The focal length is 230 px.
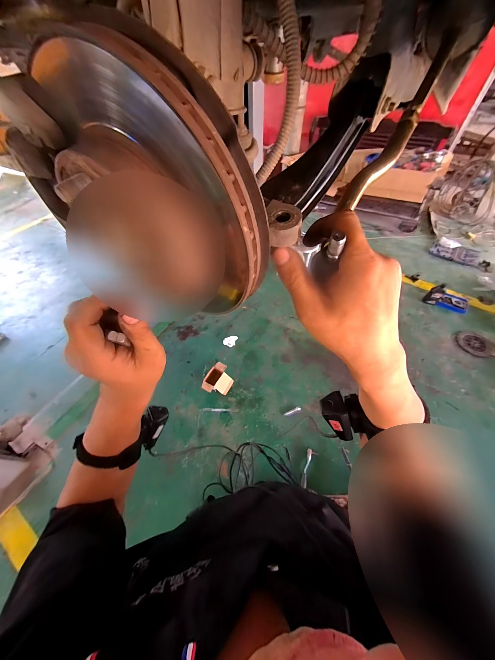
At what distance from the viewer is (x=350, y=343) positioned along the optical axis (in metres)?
0.19

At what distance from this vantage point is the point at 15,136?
19.1 centimetres

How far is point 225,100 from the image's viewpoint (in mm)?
199

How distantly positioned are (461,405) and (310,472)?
112.5 centimetres

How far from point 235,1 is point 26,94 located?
170 millimetres

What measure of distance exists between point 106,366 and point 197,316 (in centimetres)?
181.5

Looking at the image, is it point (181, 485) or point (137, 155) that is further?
point (181, 485)

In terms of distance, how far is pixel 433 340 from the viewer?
1.83 m

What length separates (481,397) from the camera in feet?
5.27

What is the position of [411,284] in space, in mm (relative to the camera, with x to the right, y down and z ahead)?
(1555, -433, 2137)

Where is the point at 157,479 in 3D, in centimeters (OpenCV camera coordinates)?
(-50.4, 83.5, 126.0)

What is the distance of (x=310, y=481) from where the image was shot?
125.9 cm

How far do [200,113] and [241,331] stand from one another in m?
1.73

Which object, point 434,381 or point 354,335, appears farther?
point 434,381

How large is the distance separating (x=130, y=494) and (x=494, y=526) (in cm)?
205.2

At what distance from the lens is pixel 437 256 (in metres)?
2.22

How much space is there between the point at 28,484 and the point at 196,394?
102.9 centimetres

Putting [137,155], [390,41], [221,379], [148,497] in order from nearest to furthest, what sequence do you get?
1. [137,155]
2. [390,41]
3. [148,497]
4. [221,379]

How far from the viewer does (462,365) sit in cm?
171.6

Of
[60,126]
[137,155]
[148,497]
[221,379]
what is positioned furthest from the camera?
[221,379]

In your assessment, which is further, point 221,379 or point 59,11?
point 221,379

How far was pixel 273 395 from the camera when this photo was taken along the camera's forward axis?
1575 mm

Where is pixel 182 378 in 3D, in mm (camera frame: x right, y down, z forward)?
(-475, 353, 1647)
